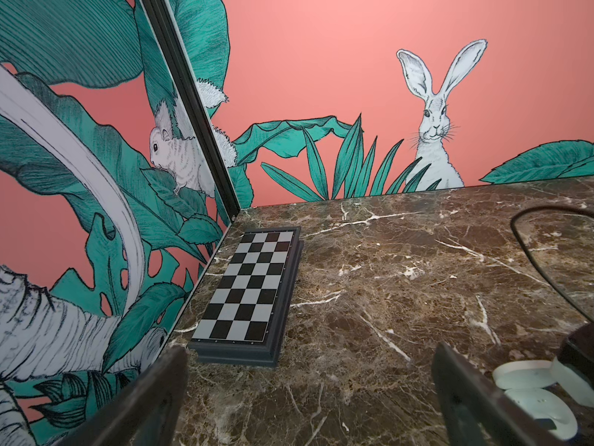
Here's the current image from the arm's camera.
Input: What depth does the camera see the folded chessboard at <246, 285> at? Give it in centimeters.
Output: about 42.8 centimeters
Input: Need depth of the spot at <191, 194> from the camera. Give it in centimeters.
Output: about 58.5 centimeters
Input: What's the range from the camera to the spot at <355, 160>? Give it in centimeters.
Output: about 62.0 centimeters
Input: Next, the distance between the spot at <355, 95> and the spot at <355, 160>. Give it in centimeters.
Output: about 14.2 centimeters
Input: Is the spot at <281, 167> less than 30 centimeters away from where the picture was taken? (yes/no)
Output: no
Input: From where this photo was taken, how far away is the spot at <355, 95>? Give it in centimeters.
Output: about 54.2 centimeters
